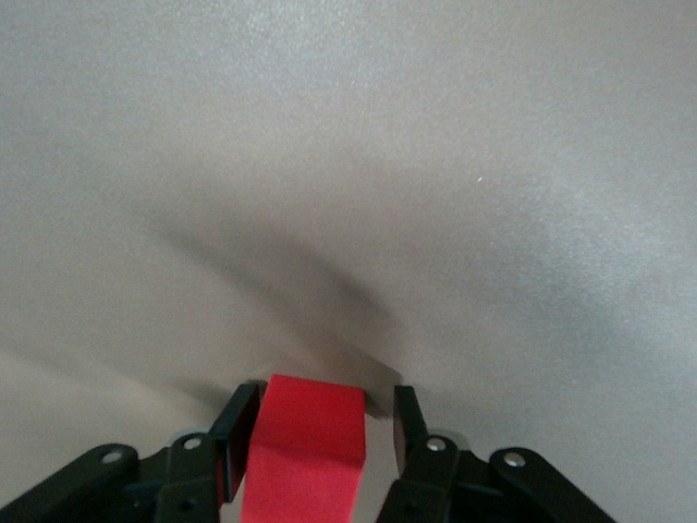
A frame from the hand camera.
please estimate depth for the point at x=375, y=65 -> 115 millimetres
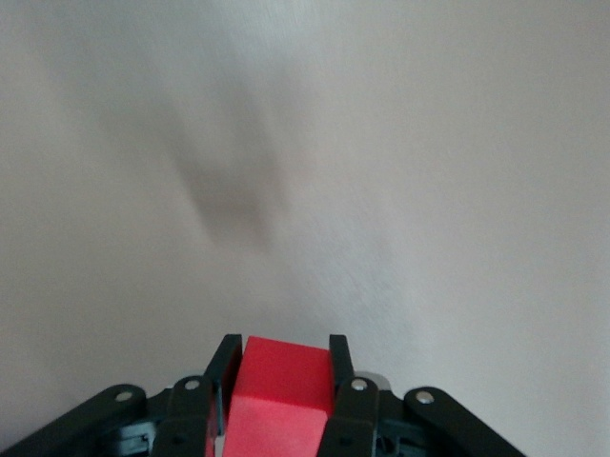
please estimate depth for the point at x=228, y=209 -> 231 millimetres
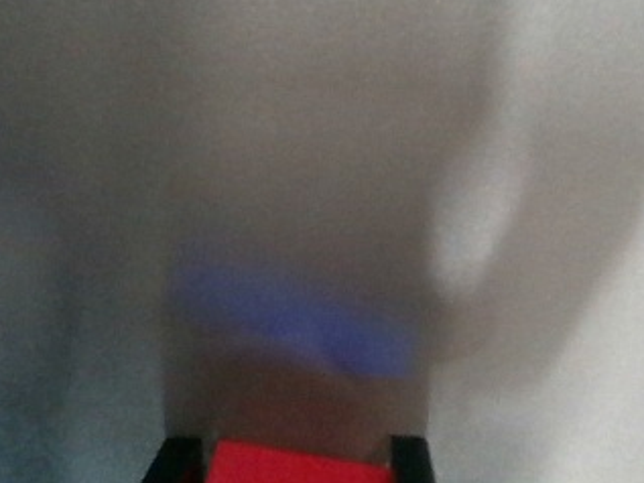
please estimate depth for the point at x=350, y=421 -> 151 millimetres
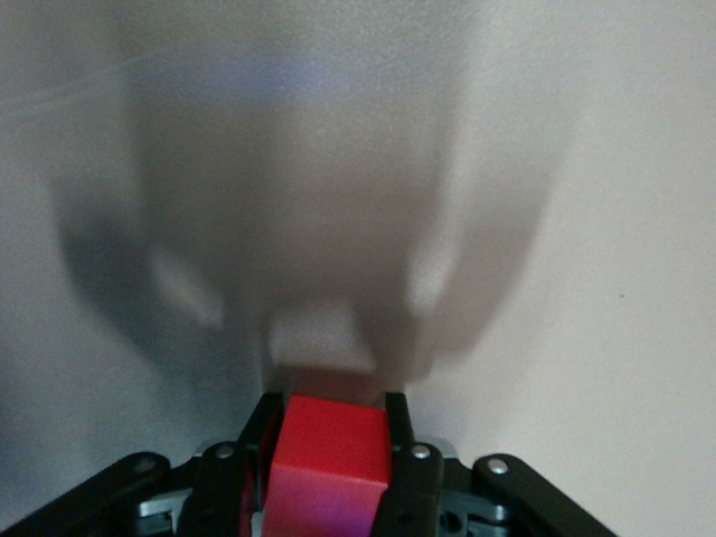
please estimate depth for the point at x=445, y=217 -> 123 millimetres
